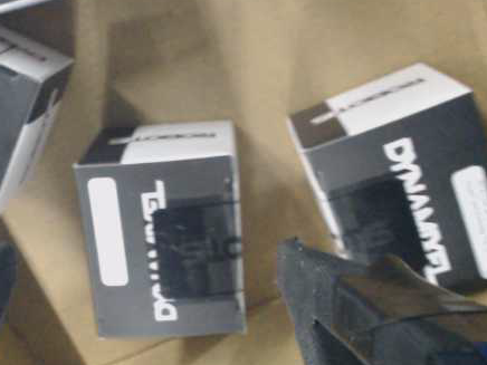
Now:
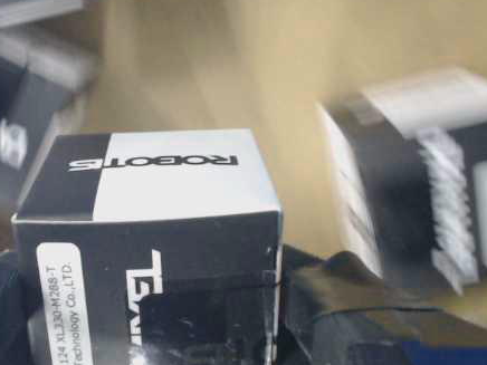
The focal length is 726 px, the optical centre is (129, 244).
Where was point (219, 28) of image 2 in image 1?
[192, 26]
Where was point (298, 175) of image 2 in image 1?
[274, 174]
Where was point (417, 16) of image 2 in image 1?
[391, 13]
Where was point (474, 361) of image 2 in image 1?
on the gripper
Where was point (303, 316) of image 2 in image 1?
on the gripper
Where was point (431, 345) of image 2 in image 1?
on the gripper
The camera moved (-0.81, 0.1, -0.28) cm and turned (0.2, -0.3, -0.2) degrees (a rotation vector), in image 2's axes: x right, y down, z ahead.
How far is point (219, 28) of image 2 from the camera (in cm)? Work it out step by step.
Same point in image 1: (192, 26)
Lens distortion: small
Corrected for the turn = (192, 26) rotated by (-0.2, 0.3, 0.2) degrees = (197, 29)
Shift in x = 197 − 219 = -22 px
Pixels from centre = 197 − 129 = 68 px
Depth = (focal length × move right − pixels from centre × move ahead) / shift = (726 × (-0.81) − 68 × (-0.28)) / (-22) = (-588.06 − (-19.04)) / (-22) = -569.02 / (-22) = 25.9 cm
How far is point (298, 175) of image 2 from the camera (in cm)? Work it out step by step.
Same point in image 1: (274, 174)
Lens distortion: small
Corrected for the turn = (274, 174) rotated by (-0.2, 0.3, 0.2) degrees = (278, 177)
Shift in x = 278 − 298 = -20 px
Pixels from centre = 278 − 129 = 149 px
Depth = (focal length × move right − pixels from centre × move ahead) / shift = (726 × (-0.81) − 149 × (-0.28)) / (-20) = (-588.06 − (-41.72)) / (-20) = -546.34 / (-20) = 27.3 cm
